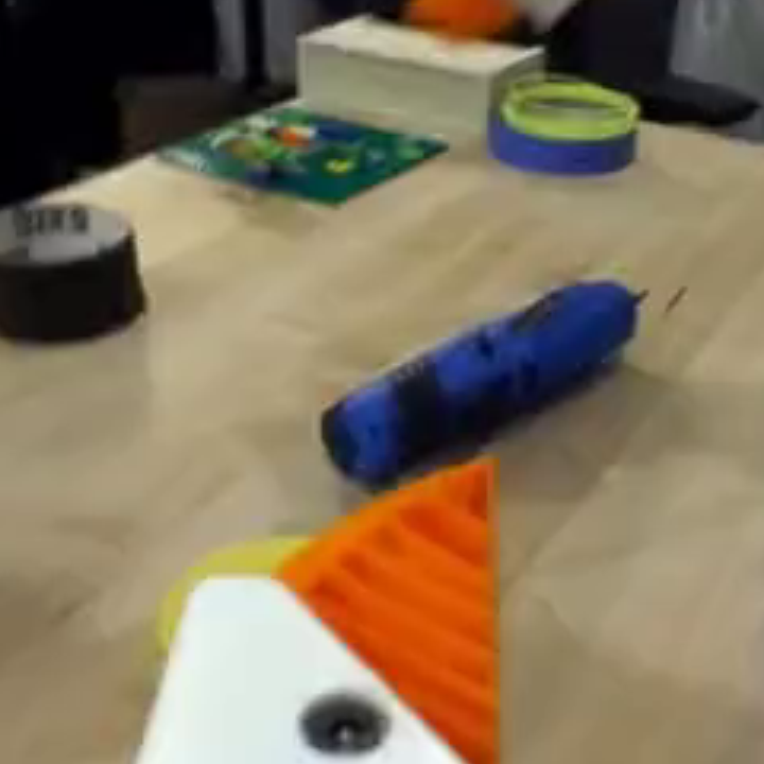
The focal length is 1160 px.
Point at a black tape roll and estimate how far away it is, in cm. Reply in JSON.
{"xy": [49, 249], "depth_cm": 61.6}
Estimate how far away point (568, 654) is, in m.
0.438
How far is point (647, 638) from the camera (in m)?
0.448
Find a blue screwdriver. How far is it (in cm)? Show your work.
Location: (488, 377)
Edge pixels: (465, 333), (509, 421)
Span in the image = sqrt((509 - 465)^2 + (421 - 333)^2) = 98 px
Physical span ≈ 4.8 cm
Distance = focal length * physical span / span in the image = 1160 * 4.8 / 98 = 56.8 cm
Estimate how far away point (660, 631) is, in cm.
45.3
